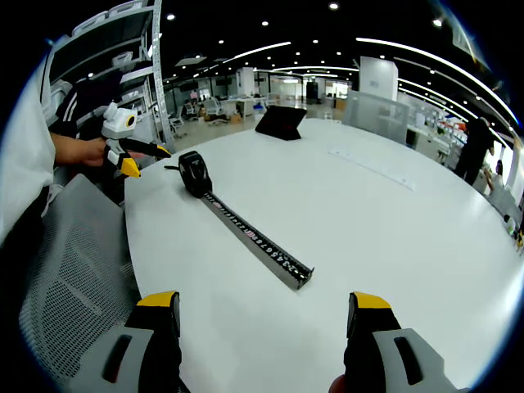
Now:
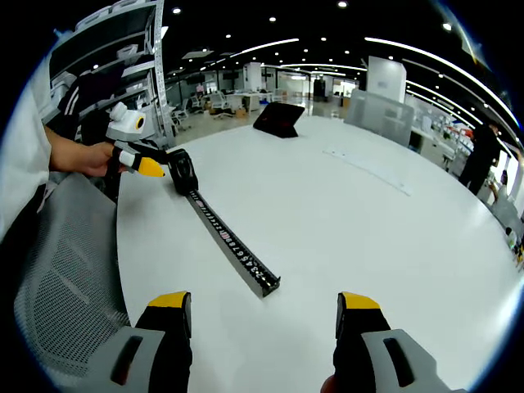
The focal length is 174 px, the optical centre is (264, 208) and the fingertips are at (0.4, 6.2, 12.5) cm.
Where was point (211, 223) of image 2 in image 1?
[233, 222]
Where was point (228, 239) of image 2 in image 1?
[254, 237]
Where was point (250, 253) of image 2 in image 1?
[280, 249]
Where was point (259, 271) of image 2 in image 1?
[290, 265]
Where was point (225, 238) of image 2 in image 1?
[251, 236]
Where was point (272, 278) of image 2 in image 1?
[305, 270]
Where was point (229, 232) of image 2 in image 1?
[254, 231]
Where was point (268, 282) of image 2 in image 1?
[301, 274]
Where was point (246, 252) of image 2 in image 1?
[274, 248]
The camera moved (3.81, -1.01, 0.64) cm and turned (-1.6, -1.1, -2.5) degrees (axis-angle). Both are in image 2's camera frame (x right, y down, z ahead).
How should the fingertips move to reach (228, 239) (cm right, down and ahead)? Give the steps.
In image 1: (254, 237)
Lens distortion: small
Without the rotation = (254, 237) rotated by (1.6, 1.1, 2.5) degrees = (256, 232)
Parallax in x = 256 - 228 = 28 px
Pixels from centre = 256 - 264 = -8 px
Depth = (focal length × move right - pixels from centre × move ahead) / parallax = (174 × 3.81 - (-8) × 0.64) / 28 = (662.94 - (-5.12)) / 28 = 668.06 / 28 = 23.9 cm
Right of the camera ≈ -5.1 cm
Down from the camera ≈ 4.3 cm
Offset = (right, down, depth) - fingertips = (-5.1, 4.3, 23.9) - (0.4, 6.2, 12.5) = (-5.5, -1.9, 11.4) cm
If I closed now, would that point be between the fingertips? no
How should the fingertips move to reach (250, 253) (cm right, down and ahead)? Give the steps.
In image 1: (280, 249)
Lens distortion: small
Without the rotation = (280, 249) rotated by (1.6, 1.1, 2.5) degrees = (282, 245)
Parallax in x = 282 - 250 = 32 px
Pixels from centre = 282 - 264 = 18 px
Depth = (focal length × move right - pixels from centre × move ahead) / parallax = (174 × 3.81 - 18 × 0.64) / 32 = (662.94 - 11.52) / 32 = 651.42 / 32 = 20.4 cm
Right of the camera = (x - centre x) × depth / focal length = (250 - 264) × 20.4 / 174 = -1.6 cm
Down from the camera = (y - centre y) × depth / focal length = (253 - 208) × 20.4 / 174 = 5.3 cm
Offset = (right, down, depth) - fingertips = (-1.6, 5.3, 20.4) - (0.4, 6.2, 12.5) = (-2.0, -0.9, 7.9) cm
If I closed now, would that point be between the fingertips? no
